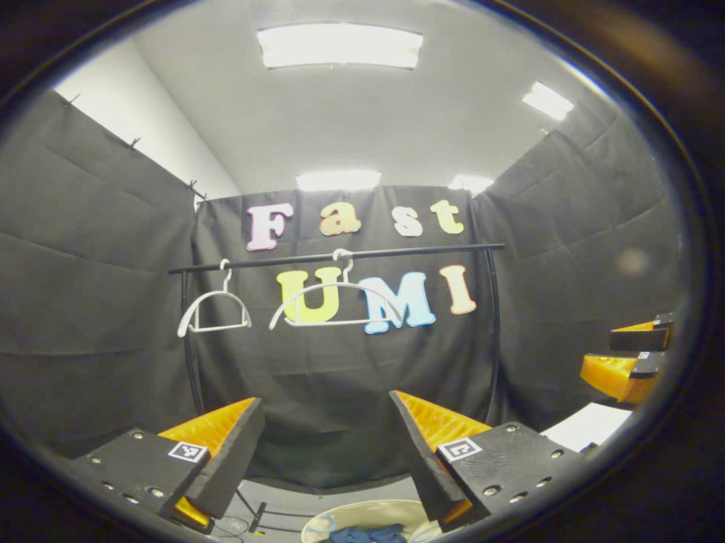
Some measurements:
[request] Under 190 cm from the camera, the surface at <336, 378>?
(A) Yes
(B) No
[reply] A
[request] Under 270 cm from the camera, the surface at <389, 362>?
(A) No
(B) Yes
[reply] B
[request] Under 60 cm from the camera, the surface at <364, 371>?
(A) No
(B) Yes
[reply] A
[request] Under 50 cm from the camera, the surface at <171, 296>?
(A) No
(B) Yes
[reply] A
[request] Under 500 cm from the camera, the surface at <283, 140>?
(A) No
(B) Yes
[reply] B
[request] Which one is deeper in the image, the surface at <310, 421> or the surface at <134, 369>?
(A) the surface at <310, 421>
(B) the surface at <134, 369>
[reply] A
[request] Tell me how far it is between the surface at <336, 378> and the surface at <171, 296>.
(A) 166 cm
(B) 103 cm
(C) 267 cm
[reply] B
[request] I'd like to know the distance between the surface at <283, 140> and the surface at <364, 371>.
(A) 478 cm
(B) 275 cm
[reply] B
